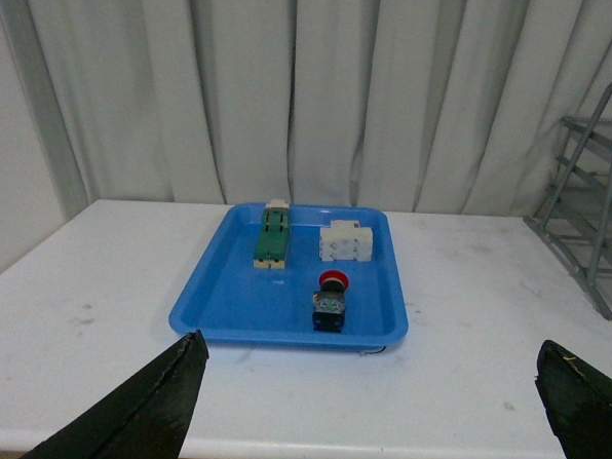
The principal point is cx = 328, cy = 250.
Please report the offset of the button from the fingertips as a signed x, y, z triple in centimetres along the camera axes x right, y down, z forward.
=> (-0.6, 3.6, 37.5)
